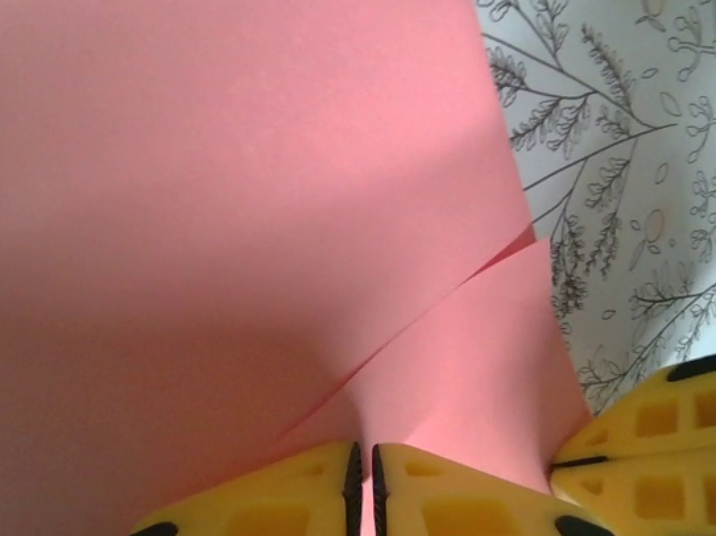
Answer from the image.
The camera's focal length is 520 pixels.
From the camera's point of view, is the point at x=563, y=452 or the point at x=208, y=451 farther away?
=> point at x=563, y=452
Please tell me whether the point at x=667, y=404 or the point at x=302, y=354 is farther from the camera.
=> point at x=667, y=404
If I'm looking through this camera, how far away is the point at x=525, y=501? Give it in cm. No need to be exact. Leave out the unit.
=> 7
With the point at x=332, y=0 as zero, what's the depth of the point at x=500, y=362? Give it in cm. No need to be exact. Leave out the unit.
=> 3
